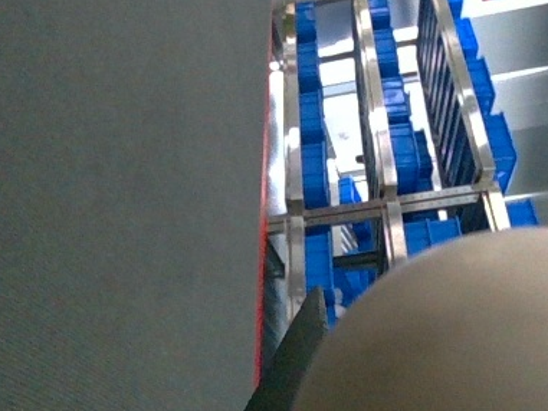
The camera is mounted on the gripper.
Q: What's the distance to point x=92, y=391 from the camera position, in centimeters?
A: Somewhere near 34.3 cm.
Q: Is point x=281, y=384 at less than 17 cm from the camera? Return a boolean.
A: true
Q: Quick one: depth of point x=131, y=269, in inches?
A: 16.2 in.
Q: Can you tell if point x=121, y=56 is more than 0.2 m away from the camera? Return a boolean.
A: true
